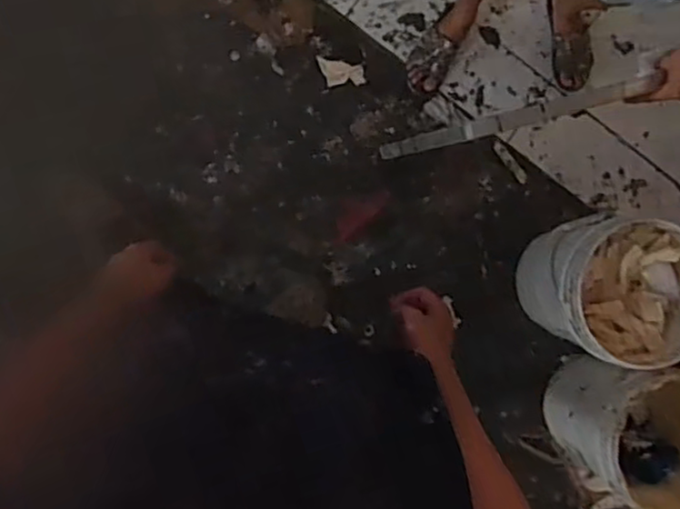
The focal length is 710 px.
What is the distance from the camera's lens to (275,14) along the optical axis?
1648 mm

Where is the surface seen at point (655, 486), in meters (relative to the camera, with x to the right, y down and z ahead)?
(0.674, 0.494, 1.548)

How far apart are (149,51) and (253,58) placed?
0.773ft

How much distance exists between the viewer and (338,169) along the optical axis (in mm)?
1677

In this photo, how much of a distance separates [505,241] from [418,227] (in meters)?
0.220

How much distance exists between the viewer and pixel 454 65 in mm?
1679

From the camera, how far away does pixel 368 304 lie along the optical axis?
1.690 metres

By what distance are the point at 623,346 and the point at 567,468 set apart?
429mm

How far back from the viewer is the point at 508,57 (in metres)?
1.709

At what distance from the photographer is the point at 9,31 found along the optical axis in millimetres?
1549

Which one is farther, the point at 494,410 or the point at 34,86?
the point at 494,410

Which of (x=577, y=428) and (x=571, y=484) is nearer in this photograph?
(x=577, y=428)

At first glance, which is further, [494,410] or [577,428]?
[494,410]

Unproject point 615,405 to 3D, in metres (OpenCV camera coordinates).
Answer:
(0.560, 0.307, 1.468)

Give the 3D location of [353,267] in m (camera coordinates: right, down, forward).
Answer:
(0.031, 0.030, 1.686)

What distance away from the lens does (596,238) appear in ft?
4.720

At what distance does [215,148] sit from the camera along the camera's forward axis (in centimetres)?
164.1

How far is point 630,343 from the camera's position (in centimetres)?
147.5

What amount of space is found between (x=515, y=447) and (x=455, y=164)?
2.331 ft

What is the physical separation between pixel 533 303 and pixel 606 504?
52.4cm

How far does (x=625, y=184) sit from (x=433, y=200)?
48.5 centimetres
